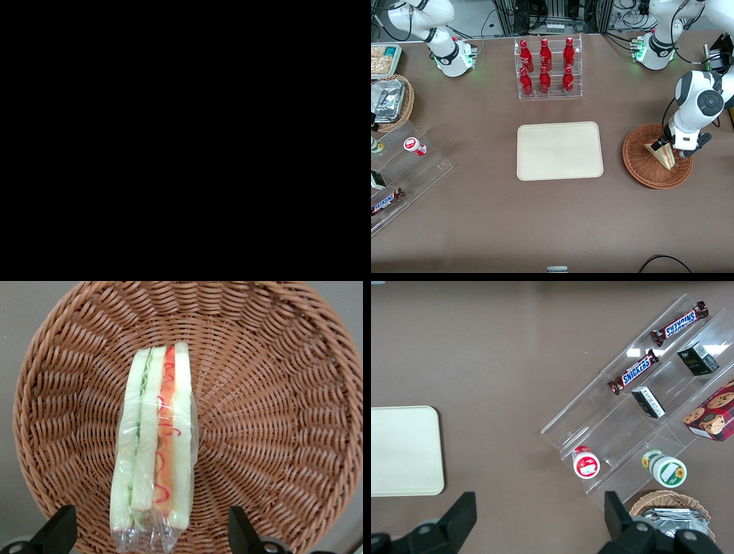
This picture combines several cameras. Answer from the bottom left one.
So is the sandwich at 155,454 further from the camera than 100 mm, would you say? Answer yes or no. yes
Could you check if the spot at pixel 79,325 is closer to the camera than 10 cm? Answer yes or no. no
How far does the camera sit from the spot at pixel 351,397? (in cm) about 20.0 cm
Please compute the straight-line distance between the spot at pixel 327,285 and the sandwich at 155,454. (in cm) about 22.2 cm
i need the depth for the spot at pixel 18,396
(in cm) about 21.2 cm
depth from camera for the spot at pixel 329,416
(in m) about 0.222 m
